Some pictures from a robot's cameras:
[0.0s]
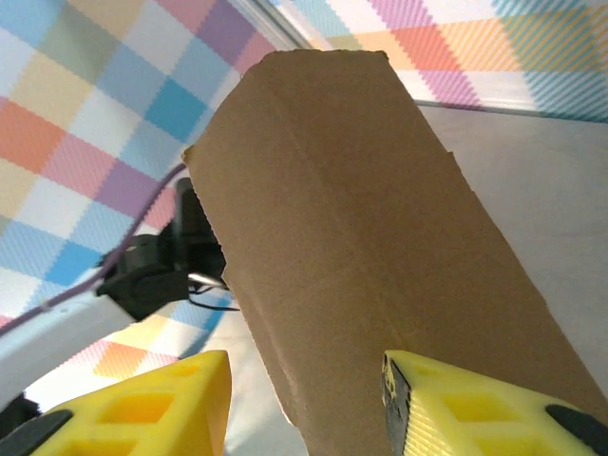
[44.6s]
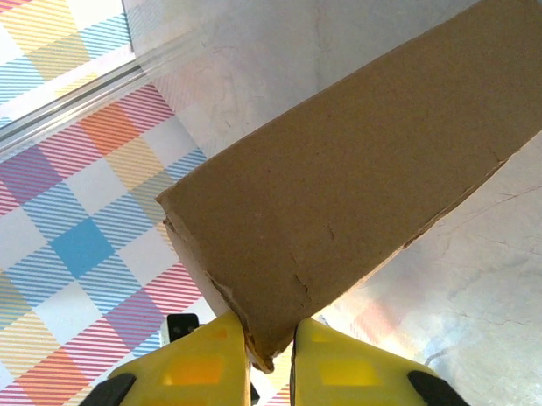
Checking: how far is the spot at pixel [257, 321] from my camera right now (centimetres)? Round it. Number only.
9
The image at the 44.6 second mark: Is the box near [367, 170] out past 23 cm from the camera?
no
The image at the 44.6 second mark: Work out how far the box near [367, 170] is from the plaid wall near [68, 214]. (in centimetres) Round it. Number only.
70
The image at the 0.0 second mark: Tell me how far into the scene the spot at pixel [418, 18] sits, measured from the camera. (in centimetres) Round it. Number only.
49
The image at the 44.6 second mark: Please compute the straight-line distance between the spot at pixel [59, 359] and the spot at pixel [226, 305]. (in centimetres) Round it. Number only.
70
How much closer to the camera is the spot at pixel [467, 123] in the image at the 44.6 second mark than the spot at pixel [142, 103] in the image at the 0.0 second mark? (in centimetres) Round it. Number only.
55
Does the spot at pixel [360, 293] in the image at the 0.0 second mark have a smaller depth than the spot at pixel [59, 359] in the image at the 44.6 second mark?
yes
